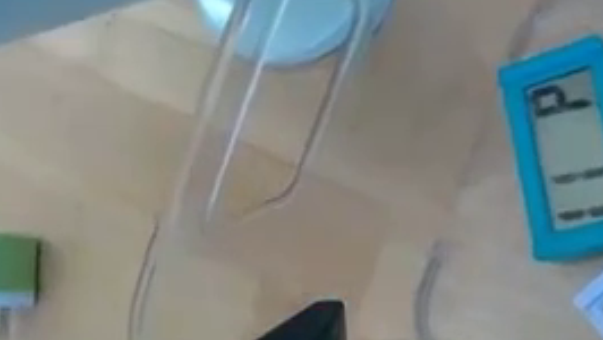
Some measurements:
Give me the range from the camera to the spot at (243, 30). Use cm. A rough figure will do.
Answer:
32 cm
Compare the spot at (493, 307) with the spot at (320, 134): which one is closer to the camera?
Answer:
The spot at (493, 307)
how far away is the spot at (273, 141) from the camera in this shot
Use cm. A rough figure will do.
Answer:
31 cm
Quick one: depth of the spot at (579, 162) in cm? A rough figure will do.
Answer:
21 cm
